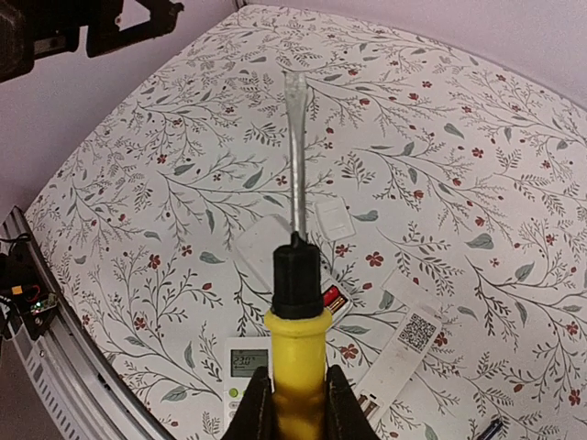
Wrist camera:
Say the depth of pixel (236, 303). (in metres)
0.312
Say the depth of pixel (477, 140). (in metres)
0.356
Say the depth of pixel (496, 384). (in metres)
0.227
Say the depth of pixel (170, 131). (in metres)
0.457
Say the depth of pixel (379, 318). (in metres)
0.282
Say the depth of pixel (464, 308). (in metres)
0.269
